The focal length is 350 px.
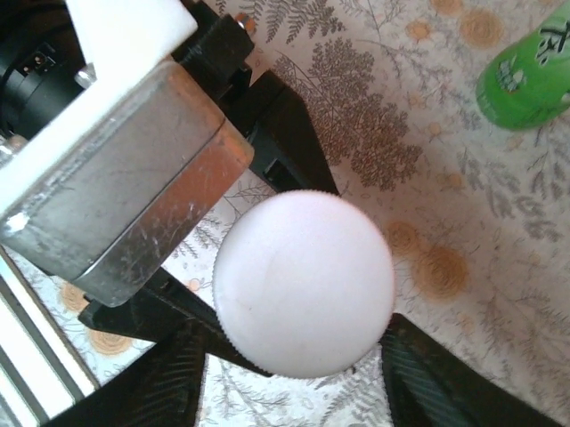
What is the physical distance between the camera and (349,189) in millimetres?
286

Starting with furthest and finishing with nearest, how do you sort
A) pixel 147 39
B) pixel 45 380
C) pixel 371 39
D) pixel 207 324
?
pixel 371 39 > pixel 45 380 > pixel 207 324 > pixel 147 39

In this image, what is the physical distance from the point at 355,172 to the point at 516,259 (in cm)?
14.7

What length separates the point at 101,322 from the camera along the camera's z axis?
10.9 centimetres

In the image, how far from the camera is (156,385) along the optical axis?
64 mm

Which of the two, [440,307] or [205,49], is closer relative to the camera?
[205,49]

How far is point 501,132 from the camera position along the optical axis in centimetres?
29.2

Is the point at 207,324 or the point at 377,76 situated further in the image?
the point at 377,76

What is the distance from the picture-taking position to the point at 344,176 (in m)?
0.29

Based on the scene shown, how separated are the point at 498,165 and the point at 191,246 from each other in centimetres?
26.4

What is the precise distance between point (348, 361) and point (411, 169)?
0.25 m

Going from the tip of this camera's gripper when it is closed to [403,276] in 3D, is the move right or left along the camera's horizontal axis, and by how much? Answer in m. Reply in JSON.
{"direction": "right", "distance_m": 0.091}

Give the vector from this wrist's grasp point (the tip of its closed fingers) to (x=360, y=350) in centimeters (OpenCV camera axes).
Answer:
(1.3, -0.6, -2.7)

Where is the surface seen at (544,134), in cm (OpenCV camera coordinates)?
(21.9, -7.0, 29.1)

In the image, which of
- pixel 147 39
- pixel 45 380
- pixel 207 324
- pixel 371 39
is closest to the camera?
pixel 147 39

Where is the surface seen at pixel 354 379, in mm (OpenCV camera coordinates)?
(52, 125, 266)

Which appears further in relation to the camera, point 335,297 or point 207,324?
point 207,324

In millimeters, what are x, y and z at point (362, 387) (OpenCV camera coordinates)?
(59, 131, 265)

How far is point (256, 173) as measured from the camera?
17.8cm

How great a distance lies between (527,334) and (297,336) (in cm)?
28.3

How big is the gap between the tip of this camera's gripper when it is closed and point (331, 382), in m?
0.20

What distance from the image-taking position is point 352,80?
0.30m

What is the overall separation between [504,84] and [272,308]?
275 mm

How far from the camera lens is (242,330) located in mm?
68

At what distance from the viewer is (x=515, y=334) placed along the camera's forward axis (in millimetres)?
269

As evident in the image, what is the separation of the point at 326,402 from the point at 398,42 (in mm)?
307

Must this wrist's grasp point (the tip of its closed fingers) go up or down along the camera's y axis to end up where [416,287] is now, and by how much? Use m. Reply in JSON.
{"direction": "down", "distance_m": 0.024}
